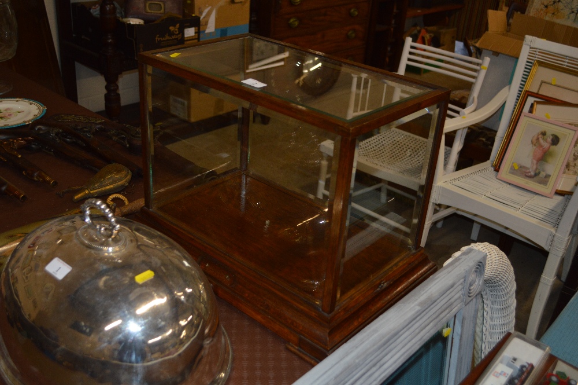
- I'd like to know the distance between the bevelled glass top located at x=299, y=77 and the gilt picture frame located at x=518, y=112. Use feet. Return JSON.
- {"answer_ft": 4.6}
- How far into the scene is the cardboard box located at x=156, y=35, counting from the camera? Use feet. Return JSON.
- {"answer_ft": 11.1}
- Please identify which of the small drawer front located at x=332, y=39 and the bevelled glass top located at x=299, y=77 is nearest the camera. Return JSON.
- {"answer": "bevelled glass top"}
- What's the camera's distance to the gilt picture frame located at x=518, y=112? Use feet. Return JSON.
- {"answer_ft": 10.1}
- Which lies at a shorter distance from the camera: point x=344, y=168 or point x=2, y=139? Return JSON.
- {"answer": "point x=344, y=168"}
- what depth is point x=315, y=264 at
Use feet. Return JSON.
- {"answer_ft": 6.4}
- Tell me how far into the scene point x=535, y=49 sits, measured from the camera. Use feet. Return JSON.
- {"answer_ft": 10.1}
